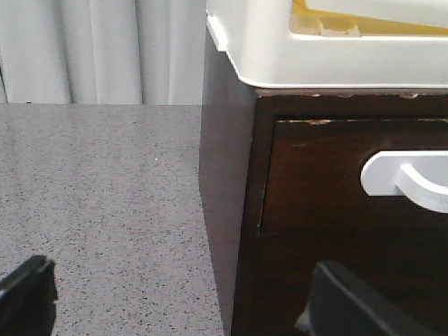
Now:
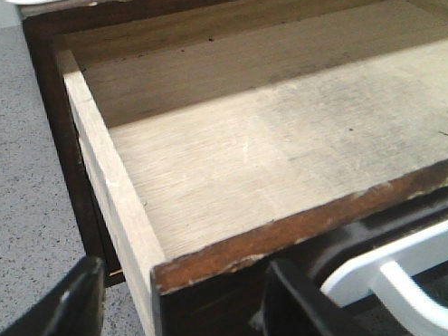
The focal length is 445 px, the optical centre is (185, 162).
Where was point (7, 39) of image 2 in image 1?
[177, 114]
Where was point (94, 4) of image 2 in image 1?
[317, 95]
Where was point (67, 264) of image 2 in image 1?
[203, 324]
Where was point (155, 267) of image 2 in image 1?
moved
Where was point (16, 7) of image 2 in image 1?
[250, 88]
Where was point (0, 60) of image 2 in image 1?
[168, 130]
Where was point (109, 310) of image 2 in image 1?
out of view
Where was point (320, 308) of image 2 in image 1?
on the gripper
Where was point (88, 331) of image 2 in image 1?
on the gripper
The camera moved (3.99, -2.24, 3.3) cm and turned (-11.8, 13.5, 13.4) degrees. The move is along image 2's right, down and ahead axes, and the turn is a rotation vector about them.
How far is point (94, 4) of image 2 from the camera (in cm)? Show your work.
Same point in image 1: (317, 95)
Lens distortion: small
Corrected for the turn = (317, 95) rotated by (11.8, -13.5, -13.4) degrees = (183, -16)
Shift in x = 183 − 94 = 89 px
Pixels from centre = 183 − 185 = -2 px
Depth = (focal length × move right − pixels from centre × move ahead) / shift = (445 × 3.99 − (-2) × 3.3) / 89 = (1775.55 − (-6.6)) / 89 = 1782.15 / 89 = 20.0 cm
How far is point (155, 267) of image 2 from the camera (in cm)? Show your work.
Same point in image 1: it moved, so can't triangulate
Estimated depth ≈ 11.7 cm
